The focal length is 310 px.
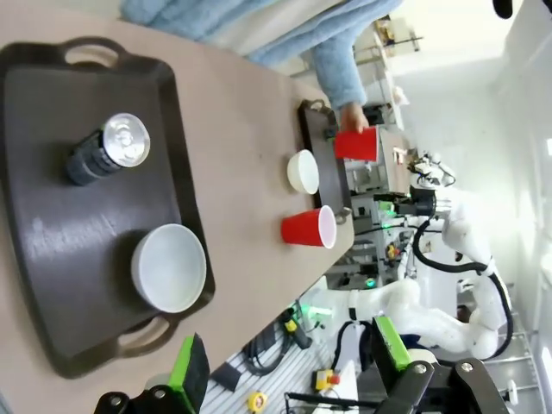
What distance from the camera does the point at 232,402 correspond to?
2.319 feet

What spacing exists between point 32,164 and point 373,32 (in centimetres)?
426.1

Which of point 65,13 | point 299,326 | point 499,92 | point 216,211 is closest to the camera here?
point 65,13

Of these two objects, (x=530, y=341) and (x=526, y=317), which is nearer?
(x=530, y=341)

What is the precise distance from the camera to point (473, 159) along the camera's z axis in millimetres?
4263

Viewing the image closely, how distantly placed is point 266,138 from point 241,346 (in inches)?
18.19

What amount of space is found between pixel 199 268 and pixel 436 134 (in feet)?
16.708

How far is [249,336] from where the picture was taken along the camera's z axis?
583mm

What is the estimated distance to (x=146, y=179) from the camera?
41.6cm

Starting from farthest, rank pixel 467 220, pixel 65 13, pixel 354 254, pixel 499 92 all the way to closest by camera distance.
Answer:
pixel 499 92, pixel 354 254, pixel 467 220, pixel 65 13

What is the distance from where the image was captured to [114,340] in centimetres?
33.6

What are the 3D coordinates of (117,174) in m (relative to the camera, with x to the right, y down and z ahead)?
(-0.208, -0.049, 0.375)

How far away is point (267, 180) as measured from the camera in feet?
2.324

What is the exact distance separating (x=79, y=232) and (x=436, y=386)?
14.63 inches

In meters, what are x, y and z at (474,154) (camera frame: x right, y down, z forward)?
(3.168, -0.908, 4.228)

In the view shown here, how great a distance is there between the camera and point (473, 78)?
3.675 meters

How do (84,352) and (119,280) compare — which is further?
(119,280)

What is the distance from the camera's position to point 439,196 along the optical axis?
80.8cm

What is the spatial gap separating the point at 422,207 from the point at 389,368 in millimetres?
806

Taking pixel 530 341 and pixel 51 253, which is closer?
pixel 51 253

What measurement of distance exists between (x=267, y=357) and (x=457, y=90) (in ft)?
16.210

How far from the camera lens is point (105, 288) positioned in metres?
0.340

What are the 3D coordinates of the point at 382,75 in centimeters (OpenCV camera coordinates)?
(137.1, -175.1, 360.0)
